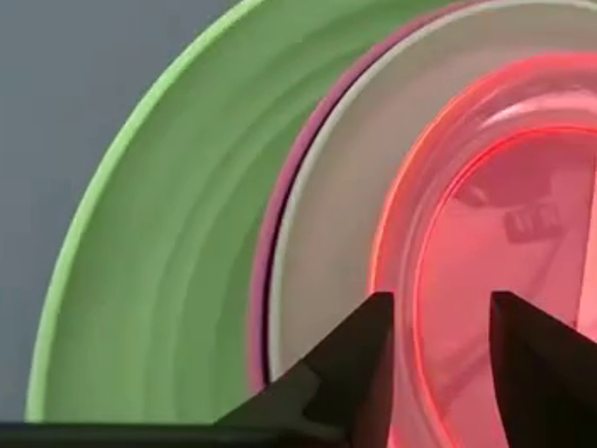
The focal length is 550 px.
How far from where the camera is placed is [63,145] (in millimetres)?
156

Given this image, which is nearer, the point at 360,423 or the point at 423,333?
the point at 360,423

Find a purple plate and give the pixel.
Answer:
(260, 289)

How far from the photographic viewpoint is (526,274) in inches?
6.18

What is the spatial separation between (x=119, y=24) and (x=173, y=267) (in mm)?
75

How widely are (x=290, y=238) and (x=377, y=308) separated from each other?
0.043m

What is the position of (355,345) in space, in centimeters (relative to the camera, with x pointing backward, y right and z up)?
(-8.0, 0.8, -1.8)

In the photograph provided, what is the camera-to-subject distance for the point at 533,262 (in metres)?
0.158

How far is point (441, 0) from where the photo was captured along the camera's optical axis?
150 mm

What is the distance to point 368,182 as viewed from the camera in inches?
5.73

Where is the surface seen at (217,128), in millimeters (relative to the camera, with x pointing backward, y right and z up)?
(-138, -19, 23)

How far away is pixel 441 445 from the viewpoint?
143 millimetres

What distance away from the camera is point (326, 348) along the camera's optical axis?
7.9cm

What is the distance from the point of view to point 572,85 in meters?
0.157

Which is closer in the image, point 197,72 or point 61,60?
point 197,72

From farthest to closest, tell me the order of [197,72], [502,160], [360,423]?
[502,160] > [197,72] > [360,423]

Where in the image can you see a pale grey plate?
[324,229]

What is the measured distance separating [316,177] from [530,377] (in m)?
0.075

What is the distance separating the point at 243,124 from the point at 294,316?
49 mm
